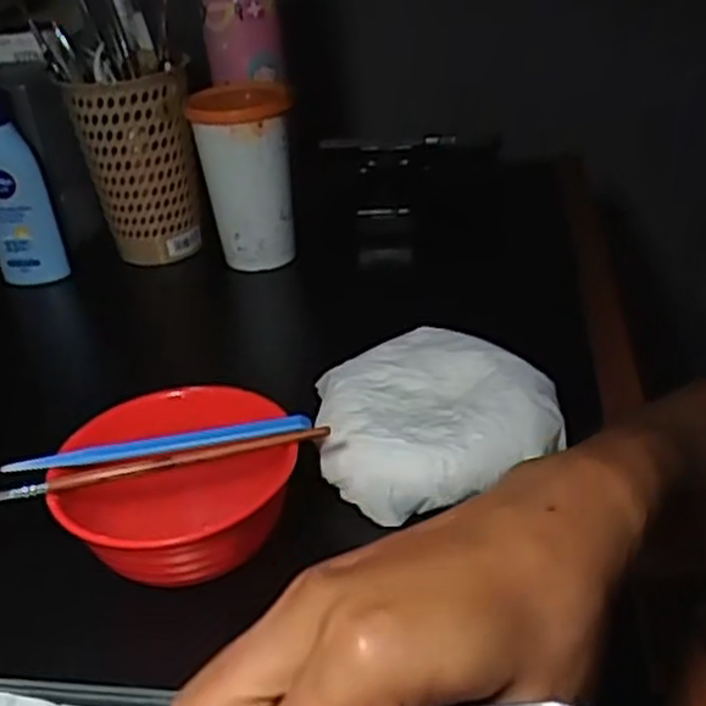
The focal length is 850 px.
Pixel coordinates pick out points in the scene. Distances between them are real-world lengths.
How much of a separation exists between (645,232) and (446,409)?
2.003 ft

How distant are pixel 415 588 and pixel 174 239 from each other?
503 mm

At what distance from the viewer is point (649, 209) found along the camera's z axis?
92.9 centimetres

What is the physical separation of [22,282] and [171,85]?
7.61 inches

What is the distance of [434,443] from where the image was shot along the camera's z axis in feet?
1.317

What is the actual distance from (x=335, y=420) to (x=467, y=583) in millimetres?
210

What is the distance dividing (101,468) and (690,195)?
2.539 ft

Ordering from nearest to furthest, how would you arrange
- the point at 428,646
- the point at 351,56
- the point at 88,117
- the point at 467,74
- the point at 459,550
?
the point at 428,646 → the point at 459,550 → the point at 88,117 → the point at 351,56 → the point at 467,74

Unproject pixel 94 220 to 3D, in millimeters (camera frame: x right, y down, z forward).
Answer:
(-215, -110, 720)

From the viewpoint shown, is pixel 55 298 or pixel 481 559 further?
pixel 55 298

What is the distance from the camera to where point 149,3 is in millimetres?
652

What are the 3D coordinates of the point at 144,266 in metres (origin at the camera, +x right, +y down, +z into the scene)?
(-0.166, -0.069, 0.688)

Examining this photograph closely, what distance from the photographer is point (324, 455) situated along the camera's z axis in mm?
420

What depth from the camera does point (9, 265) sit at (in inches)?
26.15

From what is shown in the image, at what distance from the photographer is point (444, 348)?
0.459 meters

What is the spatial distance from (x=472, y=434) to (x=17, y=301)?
43.0 centimetres

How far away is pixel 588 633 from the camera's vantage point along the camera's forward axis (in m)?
0.231

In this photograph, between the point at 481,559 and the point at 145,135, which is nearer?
the point at 481,559

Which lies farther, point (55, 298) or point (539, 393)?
point (55, 298)

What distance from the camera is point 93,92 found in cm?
59.9

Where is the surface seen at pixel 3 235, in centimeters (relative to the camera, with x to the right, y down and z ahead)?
(-26.3, -8.7, 65.1)

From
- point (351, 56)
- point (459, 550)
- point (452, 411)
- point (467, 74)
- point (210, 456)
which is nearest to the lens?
point (459, 550)

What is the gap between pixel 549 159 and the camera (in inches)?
32.13
